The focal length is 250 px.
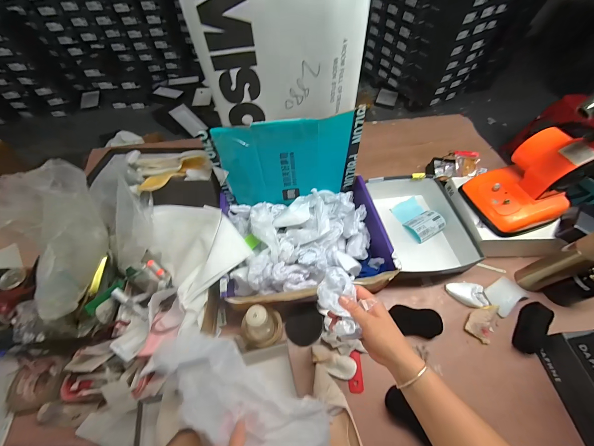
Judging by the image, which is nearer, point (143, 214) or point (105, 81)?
point (143, 214)

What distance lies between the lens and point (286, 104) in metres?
0.499

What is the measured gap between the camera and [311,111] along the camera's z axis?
1.681 feet

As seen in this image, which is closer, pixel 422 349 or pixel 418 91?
pixel 422 349

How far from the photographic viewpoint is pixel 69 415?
0.503m

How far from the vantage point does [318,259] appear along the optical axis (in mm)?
595

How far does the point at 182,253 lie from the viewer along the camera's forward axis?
23.73 inches

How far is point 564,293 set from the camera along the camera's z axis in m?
0.650

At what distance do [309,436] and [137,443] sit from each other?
35.4 centimetres

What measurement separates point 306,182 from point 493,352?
621 millimetres

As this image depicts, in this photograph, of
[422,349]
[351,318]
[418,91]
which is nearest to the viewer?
[351,318]

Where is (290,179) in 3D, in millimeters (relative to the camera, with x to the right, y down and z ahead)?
(-18, -115, 660)

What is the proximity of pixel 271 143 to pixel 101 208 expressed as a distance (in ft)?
1.378

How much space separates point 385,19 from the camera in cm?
192.1

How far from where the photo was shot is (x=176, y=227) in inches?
24.78

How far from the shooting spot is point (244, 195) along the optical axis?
2.299 feet

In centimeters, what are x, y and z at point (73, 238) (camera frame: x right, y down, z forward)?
(-44.0, 3.0, 49.2)

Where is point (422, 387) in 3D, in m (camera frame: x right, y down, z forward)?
(0.170, 0.221, 0.337)

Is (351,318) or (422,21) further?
(422,21)

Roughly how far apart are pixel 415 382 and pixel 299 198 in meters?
0.482

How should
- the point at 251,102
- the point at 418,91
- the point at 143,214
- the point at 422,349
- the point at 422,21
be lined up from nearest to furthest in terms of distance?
1. the point at 251,102
2. the point at 143,214
3. the point at 422,349
4. the point at 422,21
5. the point at 418,91

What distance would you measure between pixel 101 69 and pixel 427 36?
259.7 cm

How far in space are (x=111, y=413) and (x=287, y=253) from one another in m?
0.482
